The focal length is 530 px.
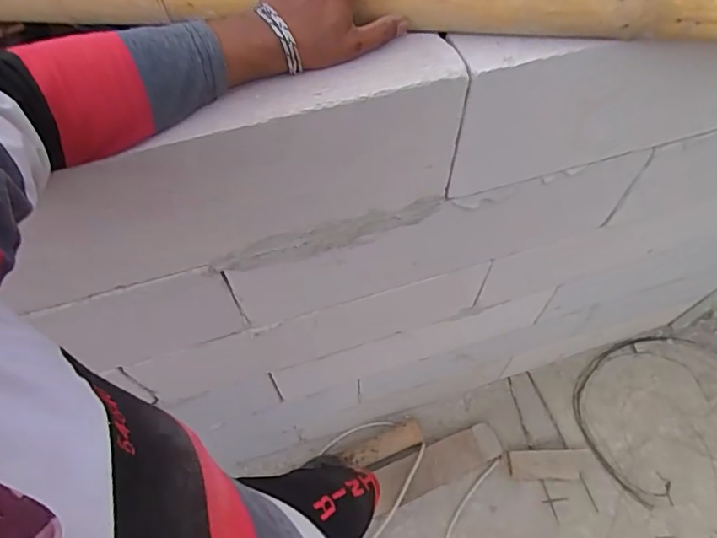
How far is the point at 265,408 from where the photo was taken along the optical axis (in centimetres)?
108.9

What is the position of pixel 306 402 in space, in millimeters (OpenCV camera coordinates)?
(-113, 291, 1155)

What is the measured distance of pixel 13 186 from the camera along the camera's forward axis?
0.334 meters

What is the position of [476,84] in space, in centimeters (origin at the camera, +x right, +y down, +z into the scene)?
(11.3, -17.6, 50.8)

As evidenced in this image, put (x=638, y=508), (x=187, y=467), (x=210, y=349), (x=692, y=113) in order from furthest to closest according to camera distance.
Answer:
1. (x=638, y=508)
2. (x=210, y=349)
3. (x=692, y=113)
4. (x=187, y=467)

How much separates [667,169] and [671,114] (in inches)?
5.44

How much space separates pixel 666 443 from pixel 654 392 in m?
0.138

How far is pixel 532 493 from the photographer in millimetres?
1377

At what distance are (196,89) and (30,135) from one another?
0.453ft

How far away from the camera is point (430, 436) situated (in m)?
1.414

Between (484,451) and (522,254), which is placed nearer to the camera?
(522,254)

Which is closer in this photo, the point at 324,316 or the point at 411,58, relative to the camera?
the point at 411,58

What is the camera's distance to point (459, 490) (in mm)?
1380

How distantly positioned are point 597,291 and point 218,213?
88.6cm

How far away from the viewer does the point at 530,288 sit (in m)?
1.006

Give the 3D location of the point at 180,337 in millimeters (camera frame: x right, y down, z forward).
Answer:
(-255, 99, 761)

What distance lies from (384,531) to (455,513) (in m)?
0.190

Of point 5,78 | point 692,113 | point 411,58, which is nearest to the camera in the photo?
point 5,78

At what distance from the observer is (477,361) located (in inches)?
50.98

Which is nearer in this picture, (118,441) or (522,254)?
(118,441)

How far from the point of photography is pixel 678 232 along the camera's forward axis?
987mm

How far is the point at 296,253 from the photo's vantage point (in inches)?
25.81

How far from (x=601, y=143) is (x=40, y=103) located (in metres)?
0.602
